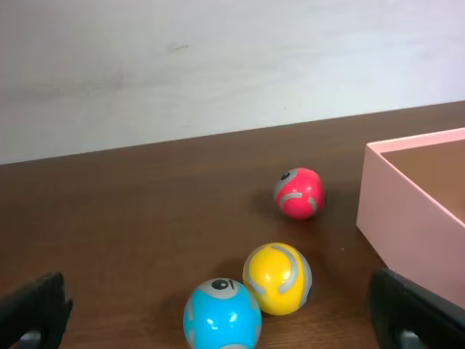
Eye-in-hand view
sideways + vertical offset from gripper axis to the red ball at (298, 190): Right: 8.6 centimeters, down: 9.7 centimeters
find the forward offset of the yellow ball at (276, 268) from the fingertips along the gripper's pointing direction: Approx. 12.1 centimeters
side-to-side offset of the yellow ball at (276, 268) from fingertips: Right: 4.4 centimeters
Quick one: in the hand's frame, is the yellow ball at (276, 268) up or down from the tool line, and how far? Down: 10.4 centimeters
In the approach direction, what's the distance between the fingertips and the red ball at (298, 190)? Approx. 23.5 centimeters
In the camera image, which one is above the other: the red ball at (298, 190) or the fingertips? The red ball at (298, 190)
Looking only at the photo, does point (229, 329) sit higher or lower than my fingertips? Lower
